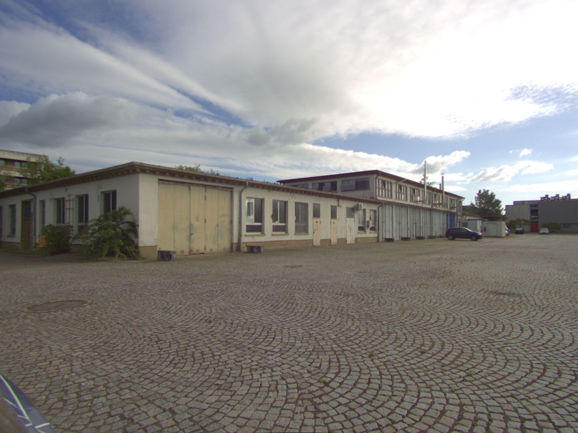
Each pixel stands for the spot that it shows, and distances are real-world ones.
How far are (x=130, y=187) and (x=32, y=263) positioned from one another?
4958 millimetres

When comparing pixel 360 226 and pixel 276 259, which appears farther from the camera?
pixel 360 226

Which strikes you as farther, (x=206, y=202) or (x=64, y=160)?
(x=64, y=160)

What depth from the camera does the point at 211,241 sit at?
65.3 feet

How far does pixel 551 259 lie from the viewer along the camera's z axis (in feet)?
54.5

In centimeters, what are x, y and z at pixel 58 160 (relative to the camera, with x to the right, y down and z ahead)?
(-3715, -875, 5912)

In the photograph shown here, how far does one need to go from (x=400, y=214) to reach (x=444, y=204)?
16291 millimetres

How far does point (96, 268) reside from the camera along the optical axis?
13.3 meters

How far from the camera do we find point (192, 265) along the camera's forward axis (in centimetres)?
1457

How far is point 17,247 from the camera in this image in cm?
2621

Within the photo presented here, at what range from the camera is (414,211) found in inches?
1884

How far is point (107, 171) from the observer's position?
17.4 meters

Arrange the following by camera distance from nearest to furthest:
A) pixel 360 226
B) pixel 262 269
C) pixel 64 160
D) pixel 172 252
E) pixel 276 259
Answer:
pixel 262 269 < pixel 172 252 < pixel 276 259 < pixel 360 226 < pixel 64 160

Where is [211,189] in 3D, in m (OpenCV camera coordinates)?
(-4.26, -1.45, 19.96)

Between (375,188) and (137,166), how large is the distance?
26692mm

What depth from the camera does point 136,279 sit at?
10189mm

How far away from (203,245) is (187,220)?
168 centimetres

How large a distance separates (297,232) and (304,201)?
2359mm

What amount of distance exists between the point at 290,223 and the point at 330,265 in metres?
10.8

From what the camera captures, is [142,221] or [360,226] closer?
[142,221]

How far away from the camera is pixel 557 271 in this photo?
11.5m

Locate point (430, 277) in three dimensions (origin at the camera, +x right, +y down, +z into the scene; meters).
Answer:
(4.10, 1.70, 10.30)

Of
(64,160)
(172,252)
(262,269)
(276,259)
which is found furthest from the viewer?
(64,160)
